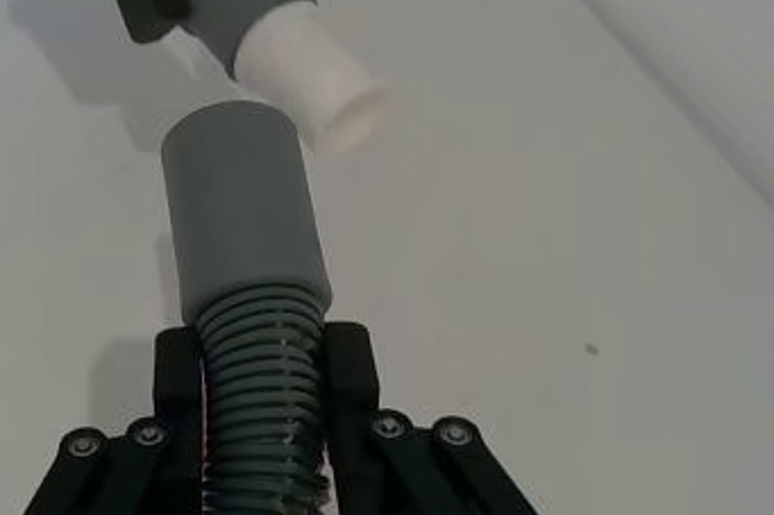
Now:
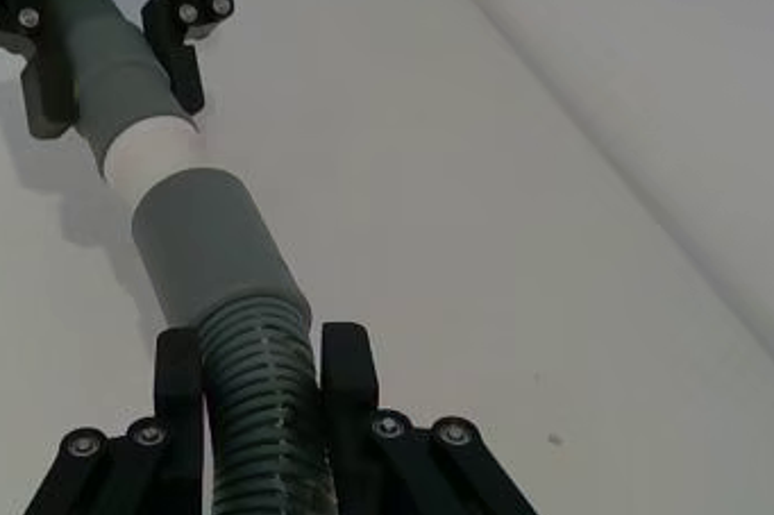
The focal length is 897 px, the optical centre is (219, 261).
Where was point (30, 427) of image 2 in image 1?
[32, 378]
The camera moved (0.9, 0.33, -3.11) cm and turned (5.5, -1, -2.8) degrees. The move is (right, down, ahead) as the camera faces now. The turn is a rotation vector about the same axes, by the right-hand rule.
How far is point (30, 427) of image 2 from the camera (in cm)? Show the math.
In image 1: (32, 378)
Lens distortion: small
Corrected for the turn = (32, 378) rotated by (-5.5, 1, 2.8) degrees = (38, 457)
Shift in y = 457 − 427 = 30 px
Pixels from centre = 457 − 261 = 196 px
Depth = (focal length × move down − pixels from centre × move ahead) / shift = (897 × 0.33 − 196 × (-3.11)) / 30 = (296.01 − (-609.56)) / 30 = 905.57 / 30 = 30.2 cm
